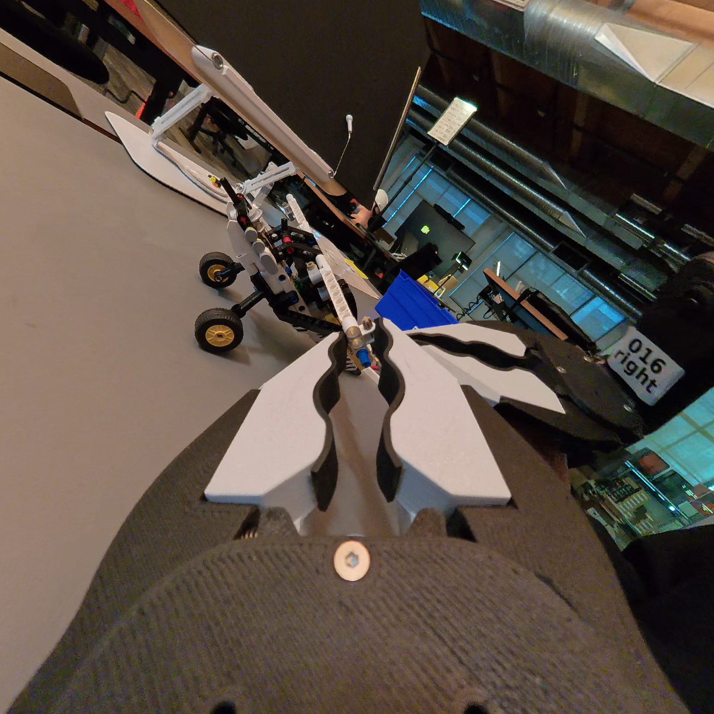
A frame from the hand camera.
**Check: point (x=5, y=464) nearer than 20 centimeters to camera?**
yes

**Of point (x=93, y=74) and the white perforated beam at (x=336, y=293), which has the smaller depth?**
the white perforated beam at (x=336, y=293)

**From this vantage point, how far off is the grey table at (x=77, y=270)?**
17.9 centimeters

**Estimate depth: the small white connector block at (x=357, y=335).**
14.2 centimeters

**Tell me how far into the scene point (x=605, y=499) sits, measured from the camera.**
407.4 centimeters

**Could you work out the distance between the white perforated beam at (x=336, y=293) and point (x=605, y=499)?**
553.7 centimeters

